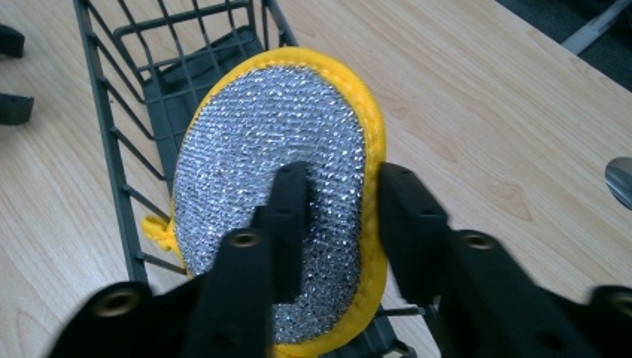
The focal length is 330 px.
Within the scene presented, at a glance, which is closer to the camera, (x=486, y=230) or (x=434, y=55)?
(x=486, y=230)

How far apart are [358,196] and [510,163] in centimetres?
21.2

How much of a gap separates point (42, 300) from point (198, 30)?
229mm

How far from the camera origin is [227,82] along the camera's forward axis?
125 mm

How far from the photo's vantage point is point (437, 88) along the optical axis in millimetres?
276

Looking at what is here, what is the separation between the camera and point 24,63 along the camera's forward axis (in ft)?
0.847

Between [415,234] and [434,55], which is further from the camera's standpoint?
[434,55]

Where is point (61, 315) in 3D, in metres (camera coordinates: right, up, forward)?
(-0.151, -0.081, 0.191)

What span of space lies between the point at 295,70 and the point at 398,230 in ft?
0.206

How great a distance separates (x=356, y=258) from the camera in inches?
3.66

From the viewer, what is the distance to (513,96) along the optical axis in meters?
0.279

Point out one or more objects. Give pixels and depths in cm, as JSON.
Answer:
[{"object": "scrubber", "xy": [246, 139], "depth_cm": 12.7}]

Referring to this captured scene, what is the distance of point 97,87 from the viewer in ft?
0.440

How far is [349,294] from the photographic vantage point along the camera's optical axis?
105 mm

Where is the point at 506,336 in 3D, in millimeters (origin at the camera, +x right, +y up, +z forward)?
(28, -23, 47)

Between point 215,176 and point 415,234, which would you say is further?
point 215,176

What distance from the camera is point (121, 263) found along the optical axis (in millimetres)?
204

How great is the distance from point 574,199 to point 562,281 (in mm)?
66
